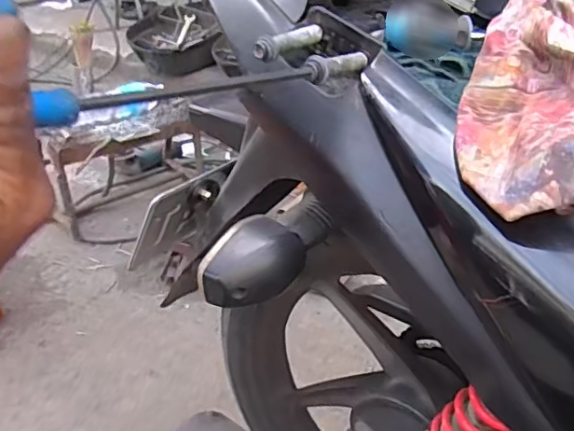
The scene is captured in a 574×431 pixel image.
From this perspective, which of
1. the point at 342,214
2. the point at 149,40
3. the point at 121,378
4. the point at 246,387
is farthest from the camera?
the point at 149,40

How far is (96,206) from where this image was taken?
1.733 meters

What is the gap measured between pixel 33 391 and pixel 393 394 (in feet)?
2.513

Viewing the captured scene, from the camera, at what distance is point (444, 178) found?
32.9 centimetres

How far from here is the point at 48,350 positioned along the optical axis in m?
1.219

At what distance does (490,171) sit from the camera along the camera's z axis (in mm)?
301

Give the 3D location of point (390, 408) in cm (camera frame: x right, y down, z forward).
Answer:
(11.6, 21.1, 62.0)

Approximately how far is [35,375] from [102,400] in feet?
0.460

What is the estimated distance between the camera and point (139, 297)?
54.06 inches

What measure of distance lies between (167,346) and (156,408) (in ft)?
0.546

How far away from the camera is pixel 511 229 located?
294 mm

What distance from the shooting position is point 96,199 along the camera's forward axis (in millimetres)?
1725

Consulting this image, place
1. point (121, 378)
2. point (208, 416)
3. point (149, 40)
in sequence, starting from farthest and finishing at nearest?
1. point (149, 40)
2. point (121, 378)
3. point (208, 416)

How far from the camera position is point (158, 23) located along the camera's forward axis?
8.785ft

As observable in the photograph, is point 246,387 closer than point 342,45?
No

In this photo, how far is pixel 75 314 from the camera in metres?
1.309

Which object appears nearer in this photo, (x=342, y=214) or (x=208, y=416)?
(x=342, y=214)

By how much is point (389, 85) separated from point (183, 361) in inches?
38.36

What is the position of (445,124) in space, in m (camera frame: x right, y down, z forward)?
(0.098, -0.056, 0.334)

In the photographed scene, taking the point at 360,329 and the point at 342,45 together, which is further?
the point at 360,329

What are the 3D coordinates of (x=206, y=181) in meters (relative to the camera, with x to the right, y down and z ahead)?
(-0.081, -0.037, 0.615)

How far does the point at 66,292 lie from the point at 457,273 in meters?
1.218

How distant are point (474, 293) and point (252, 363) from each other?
1.582 feet
